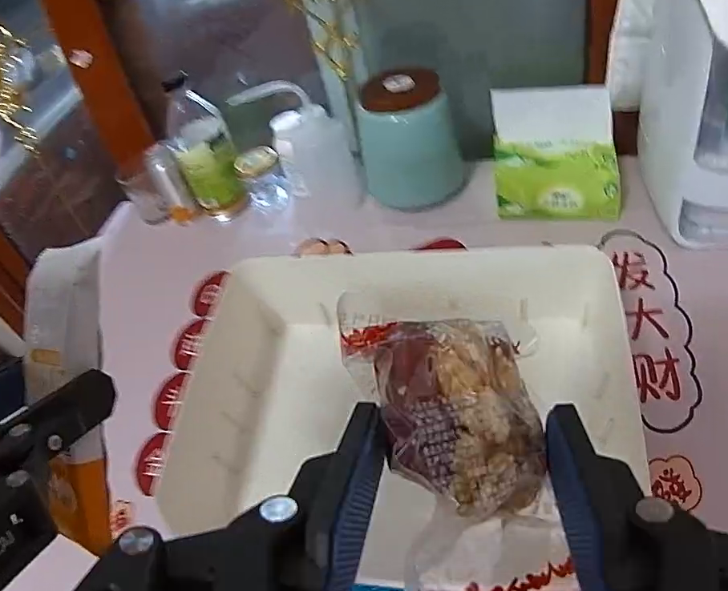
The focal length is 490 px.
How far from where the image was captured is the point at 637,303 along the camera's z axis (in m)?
0.390

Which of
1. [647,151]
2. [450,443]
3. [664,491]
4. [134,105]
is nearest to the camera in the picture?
[450,443]

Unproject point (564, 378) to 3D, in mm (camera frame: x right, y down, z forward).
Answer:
(158, 68, 364)

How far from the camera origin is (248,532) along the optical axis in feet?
0.238

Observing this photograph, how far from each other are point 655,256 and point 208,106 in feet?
1.719

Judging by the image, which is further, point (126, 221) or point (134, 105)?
point (126, 221)

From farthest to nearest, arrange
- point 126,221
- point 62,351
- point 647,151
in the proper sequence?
point 126,221 → point 647,151 → point 62,351

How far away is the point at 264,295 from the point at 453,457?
1.152 ft

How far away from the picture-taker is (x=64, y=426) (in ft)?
0.456

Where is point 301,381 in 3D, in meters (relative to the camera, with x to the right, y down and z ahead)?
(-0.057, 0.076, 0.431)

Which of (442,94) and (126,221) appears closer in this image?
(442,94)

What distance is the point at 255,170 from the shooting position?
57.1cm

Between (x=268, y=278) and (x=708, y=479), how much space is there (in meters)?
0.393

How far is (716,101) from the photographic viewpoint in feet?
0.962

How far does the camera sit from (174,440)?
1.059ft

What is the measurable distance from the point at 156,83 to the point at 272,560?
26.61 inches

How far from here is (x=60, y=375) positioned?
0.164 m

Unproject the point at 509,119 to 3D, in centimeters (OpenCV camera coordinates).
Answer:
(14.5, -18.3, 46.6)

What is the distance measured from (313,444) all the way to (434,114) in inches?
12.93

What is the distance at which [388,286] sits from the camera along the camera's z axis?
0.405 metres

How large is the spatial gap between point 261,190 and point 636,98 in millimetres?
447

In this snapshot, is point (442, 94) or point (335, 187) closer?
point (442, 94)

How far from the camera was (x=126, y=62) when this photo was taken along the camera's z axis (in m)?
0.568
